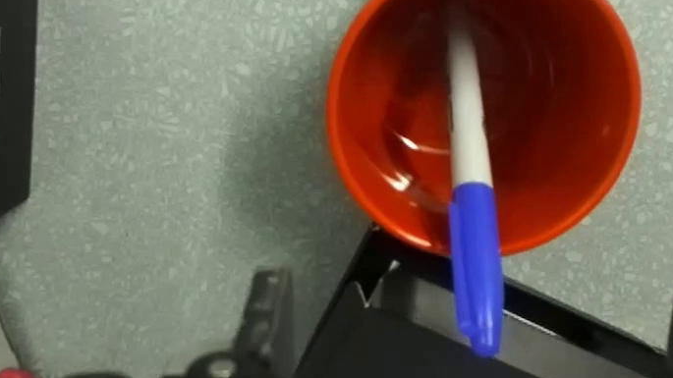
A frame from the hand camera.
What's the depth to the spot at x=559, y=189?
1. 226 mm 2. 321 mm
1
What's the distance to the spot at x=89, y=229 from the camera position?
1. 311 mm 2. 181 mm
1
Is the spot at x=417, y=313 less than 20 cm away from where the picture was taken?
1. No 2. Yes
1
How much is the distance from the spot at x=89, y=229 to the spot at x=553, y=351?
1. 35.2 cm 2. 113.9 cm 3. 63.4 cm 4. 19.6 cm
4
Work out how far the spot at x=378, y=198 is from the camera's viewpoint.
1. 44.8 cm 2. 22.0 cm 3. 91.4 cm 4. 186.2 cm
2
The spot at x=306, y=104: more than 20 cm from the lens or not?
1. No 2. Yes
2
